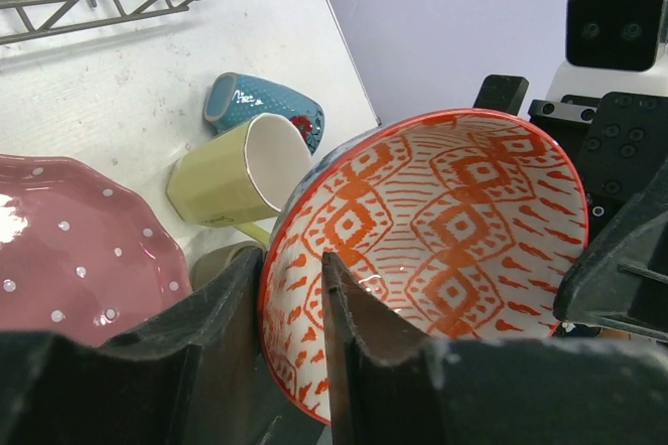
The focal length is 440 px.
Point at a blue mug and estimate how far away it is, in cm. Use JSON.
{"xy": [245, 97], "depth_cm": 40.5}
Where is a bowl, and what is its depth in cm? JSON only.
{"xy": [441, 200], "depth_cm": 17.7}
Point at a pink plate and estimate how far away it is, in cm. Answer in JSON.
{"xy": [28, 248], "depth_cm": 25.0}
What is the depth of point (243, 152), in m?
0.311
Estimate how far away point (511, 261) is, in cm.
17.2
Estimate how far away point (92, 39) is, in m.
0.357
